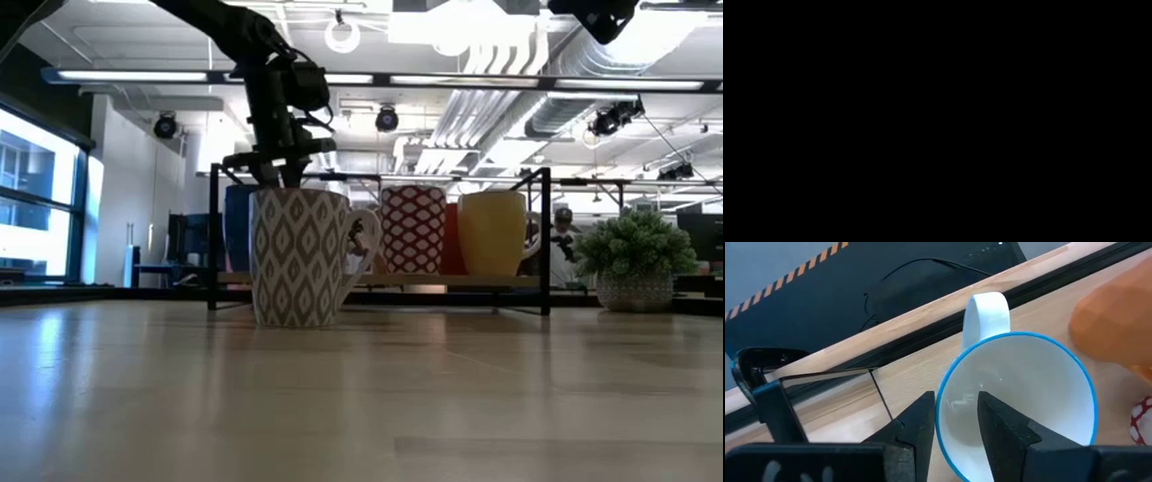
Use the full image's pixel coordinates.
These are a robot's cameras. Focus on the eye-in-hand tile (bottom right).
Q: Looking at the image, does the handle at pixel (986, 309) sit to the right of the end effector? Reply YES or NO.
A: YES
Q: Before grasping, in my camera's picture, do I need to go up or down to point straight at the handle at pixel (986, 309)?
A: up
